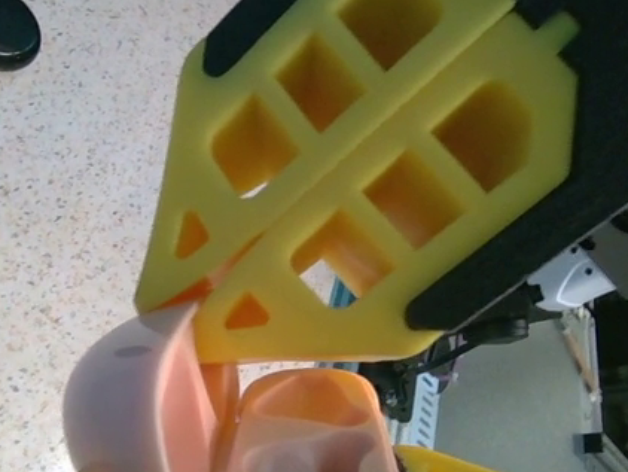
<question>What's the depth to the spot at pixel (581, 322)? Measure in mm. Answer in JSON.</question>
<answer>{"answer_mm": 966}</answer>
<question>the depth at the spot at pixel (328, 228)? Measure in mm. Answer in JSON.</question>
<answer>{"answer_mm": 77}</answer>
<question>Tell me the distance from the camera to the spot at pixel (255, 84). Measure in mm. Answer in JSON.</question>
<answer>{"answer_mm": 76}</answer>
